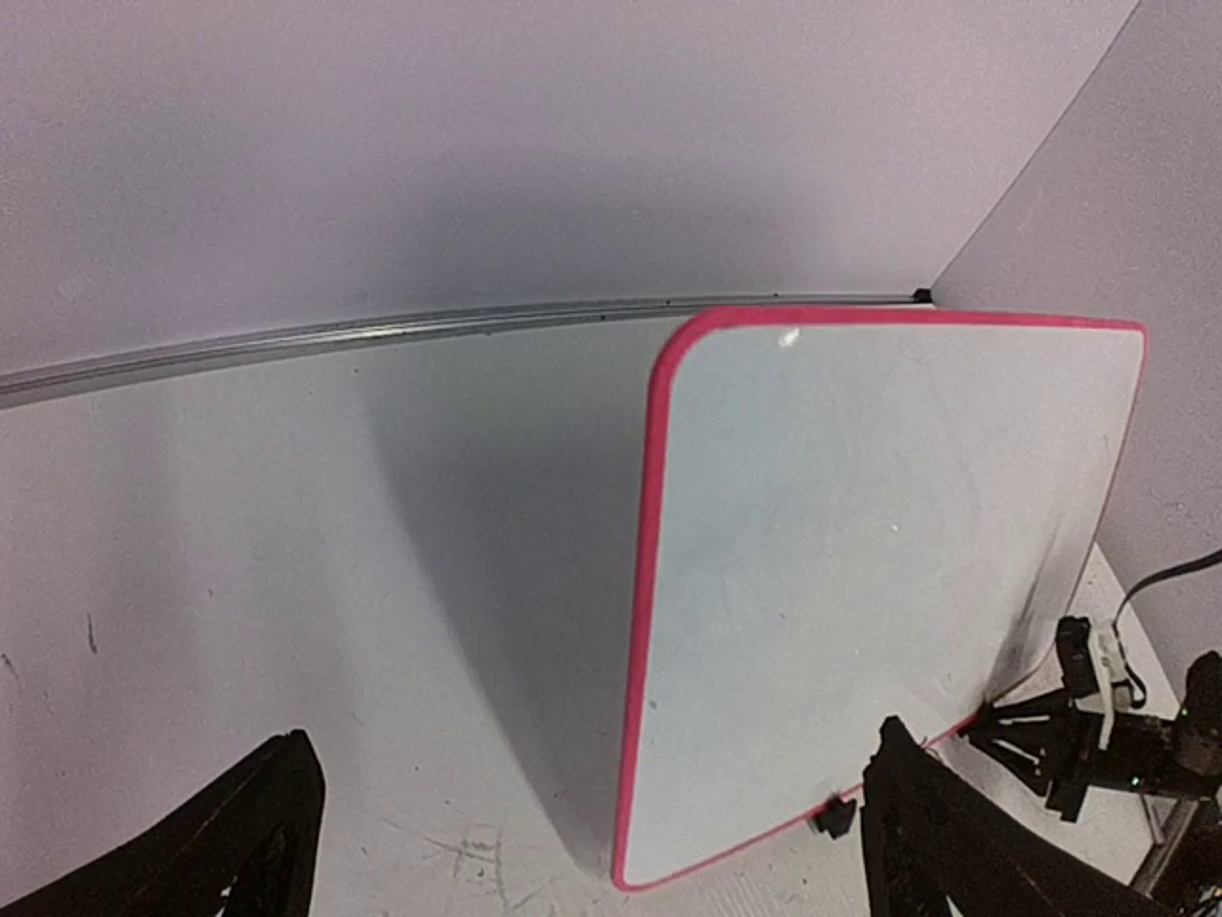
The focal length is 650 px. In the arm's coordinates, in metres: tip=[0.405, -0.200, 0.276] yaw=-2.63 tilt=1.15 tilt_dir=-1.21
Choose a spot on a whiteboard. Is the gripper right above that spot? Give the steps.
Whiteboard: pixel (875, 488)
Going straight down, the gripper lands at: (438, 850)
Gap right in the picture ≈ 0.122 m
Gap up in the picture ≈ 0.111 m
Picture right, in the arm's axes = (cos(yaw), sin(yaw)) = (cos(-2.63), sin(-2.63)) = (-0.872, -0.490)
Picture up, in the arm's axes = (-sin(yaw), cos(yaw)) = (0.490, -0.872)
Move = gap right × picture right + gap up × picture up = 0.122 × (-0.872, -0.490) + 0.111 × (0.490, -0.872) = (-0.052, -0.157) m
Goal = tip + move = (0.405, -0.200) + (-0.052, -0.157) = (0.353, -0.357) m
Distance to move = √((-0.052)² + (-0.157)²) = 0.165 m
Lined up (within 0.02 m)? 0.165 ≥ 0.02, so no
